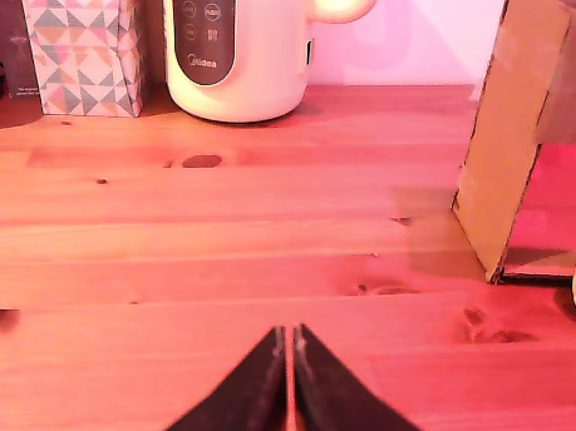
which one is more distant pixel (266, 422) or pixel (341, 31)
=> pixel (341, 31)
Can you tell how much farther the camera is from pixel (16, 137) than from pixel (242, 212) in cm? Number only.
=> 9.5
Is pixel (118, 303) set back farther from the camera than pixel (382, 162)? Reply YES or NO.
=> NO
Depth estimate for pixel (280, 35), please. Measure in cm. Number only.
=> 55.7
